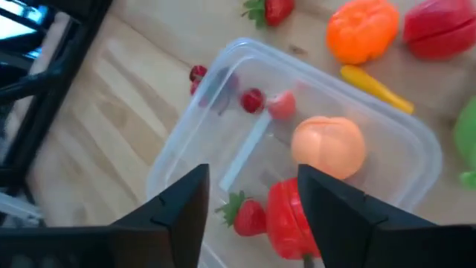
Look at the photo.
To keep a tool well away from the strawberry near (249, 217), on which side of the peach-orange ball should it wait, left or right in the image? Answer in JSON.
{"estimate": "right"}
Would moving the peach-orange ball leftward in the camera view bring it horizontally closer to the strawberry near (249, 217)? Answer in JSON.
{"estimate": "yes"}
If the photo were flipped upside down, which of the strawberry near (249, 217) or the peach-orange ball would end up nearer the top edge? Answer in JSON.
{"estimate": "the strawberry"}
